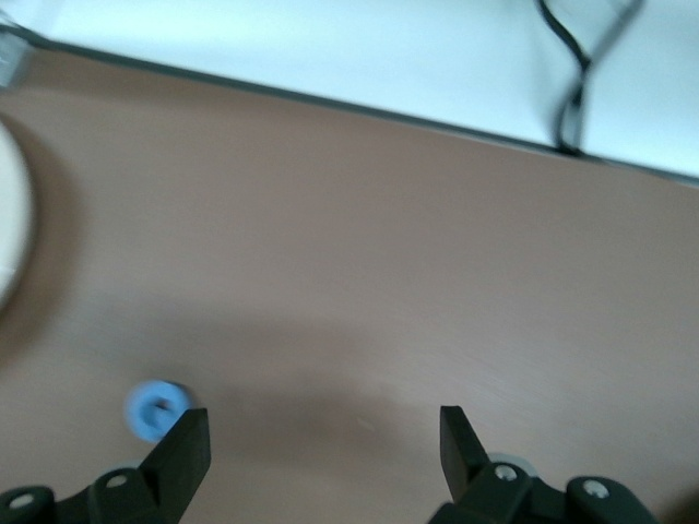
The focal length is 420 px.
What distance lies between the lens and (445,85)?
290 millimetres

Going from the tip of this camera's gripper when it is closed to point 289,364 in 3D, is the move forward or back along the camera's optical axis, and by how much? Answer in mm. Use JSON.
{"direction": "forward", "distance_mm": 85}

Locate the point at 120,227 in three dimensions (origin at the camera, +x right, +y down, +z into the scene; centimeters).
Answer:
(-14.8, -2.3, 26.8)

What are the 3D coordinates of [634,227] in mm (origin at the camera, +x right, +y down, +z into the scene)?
(179, -23, 267)

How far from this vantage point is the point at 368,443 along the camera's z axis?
0.238 metres

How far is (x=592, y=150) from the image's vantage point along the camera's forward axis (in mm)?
279

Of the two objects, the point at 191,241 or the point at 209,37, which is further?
the point at 209,37

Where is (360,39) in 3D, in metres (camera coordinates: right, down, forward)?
(0.006, -0.159, 0.298)

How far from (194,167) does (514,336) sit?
22.9cm

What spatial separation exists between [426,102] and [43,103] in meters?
0.263

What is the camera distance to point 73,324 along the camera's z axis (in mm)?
254

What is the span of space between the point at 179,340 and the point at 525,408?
0.679 ft

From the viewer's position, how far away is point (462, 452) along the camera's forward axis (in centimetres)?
11.8

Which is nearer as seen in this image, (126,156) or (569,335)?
(569,335)

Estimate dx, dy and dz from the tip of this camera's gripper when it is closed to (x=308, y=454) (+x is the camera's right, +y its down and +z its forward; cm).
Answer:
(-1.4, 4.8, 7.3)

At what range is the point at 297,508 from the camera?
0.756 feet

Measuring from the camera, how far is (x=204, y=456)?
0.146m

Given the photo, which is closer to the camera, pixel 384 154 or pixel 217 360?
pixel 217 360

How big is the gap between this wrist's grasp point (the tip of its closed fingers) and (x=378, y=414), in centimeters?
8.6

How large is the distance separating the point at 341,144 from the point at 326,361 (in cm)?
14.0

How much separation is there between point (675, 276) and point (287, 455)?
0.846 feet

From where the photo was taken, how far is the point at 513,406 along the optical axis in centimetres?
24.2

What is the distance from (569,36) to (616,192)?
0.120 meters

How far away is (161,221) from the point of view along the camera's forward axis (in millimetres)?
269

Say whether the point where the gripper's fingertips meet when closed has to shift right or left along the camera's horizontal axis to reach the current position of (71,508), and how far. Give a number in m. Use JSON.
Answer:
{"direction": "left", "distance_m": 0.058}
